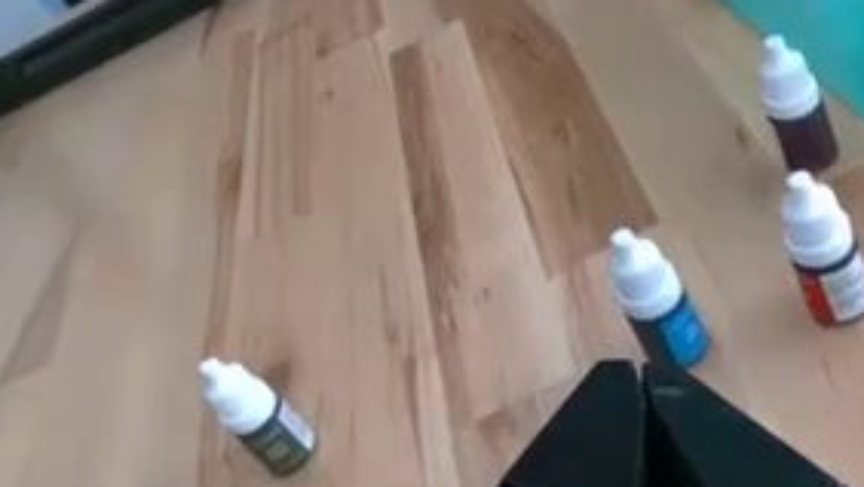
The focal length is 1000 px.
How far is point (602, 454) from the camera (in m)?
0.08
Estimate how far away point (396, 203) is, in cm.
42.4
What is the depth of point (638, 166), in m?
0.37
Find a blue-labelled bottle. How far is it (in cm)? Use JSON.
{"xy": [669, 329], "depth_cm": 28.2}
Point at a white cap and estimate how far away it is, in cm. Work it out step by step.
Position in the image: (792, 93)
Edge pixels: (786, 43), (793, 119)
Size in the image = √((793 - 786)² + (119 - 43)²) = 76 px
Real size ≈ 2.4 cm
Depth = focal length × real size / size in the image = 1000 × 2.4 / 76 = 31.6 cm
